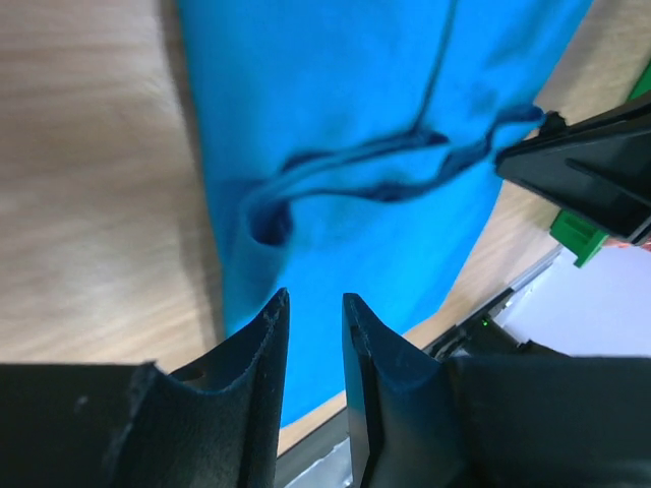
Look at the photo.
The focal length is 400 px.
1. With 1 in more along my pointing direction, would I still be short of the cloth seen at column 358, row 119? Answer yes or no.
Yes
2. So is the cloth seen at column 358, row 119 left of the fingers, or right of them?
Right
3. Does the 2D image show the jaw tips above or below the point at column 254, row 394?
Above
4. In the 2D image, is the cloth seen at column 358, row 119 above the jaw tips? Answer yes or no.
Yes
